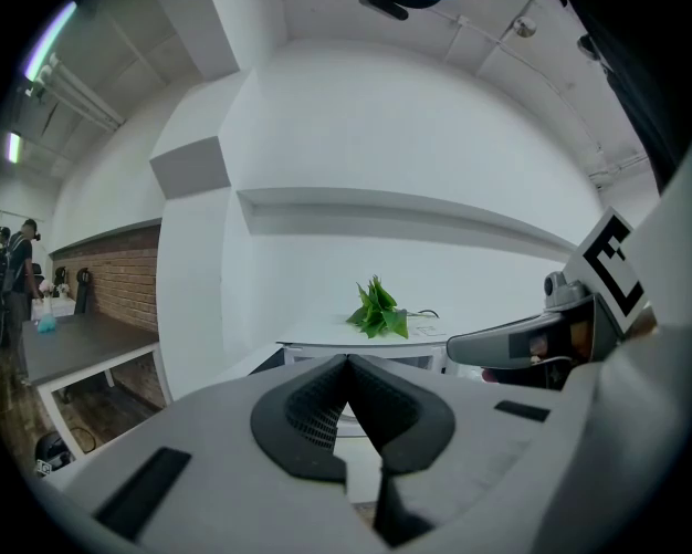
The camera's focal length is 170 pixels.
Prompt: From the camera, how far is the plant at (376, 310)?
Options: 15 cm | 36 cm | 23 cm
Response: 36 cm

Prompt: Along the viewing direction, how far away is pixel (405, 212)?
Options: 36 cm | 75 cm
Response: 75 cm

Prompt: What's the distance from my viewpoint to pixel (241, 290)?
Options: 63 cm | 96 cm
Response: 63 cm

